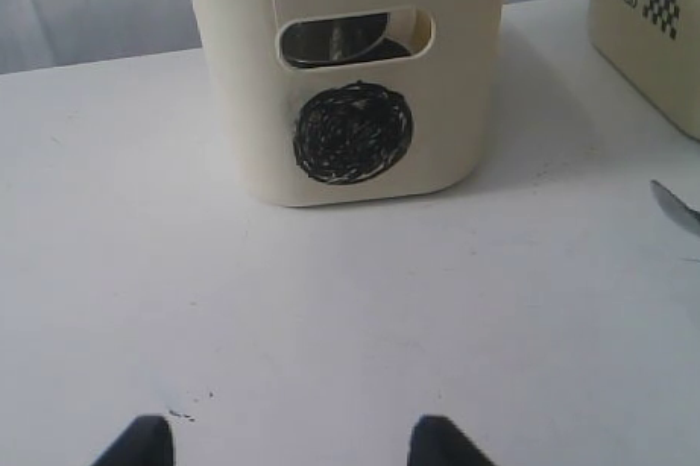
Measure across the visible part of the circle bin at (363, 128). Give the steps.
Real span ≈ 15.5 cm
Opposite edges: (210, 72), (492, 72)
Span in the image = 492 - 210 = 282 px
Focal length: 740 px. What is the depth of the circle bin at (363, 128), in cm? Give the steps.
Distance = focal length * real span / span in the image = 740 * 15.5 / 282 = 40.7 cm
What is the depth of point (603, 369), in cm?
32.6
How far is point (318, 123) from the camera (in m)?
0.405
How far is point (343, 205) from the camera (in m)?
0.455
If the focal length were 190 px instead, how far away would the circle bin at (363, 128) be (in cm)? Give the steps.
Distance = focal length * real span / span in the image = 190 * 15.5 / 282 = 10.4 cm
